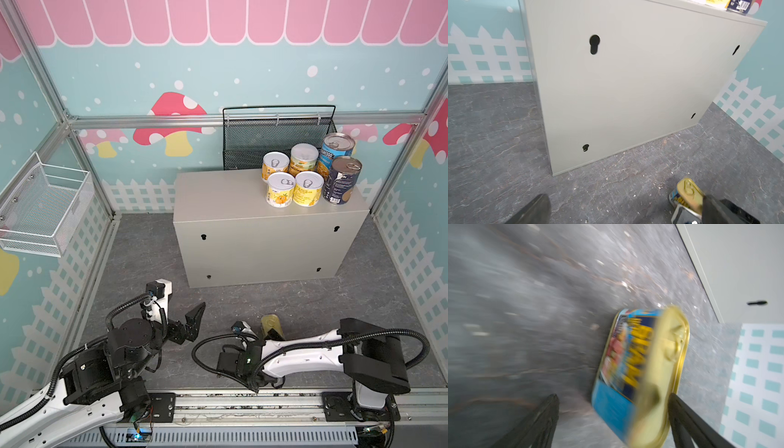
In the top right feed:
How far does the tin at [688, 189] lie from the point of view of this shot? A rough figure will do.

Depth: 342 millimetres.

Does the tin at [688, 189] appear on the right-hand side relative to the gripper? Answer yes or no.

Yes.

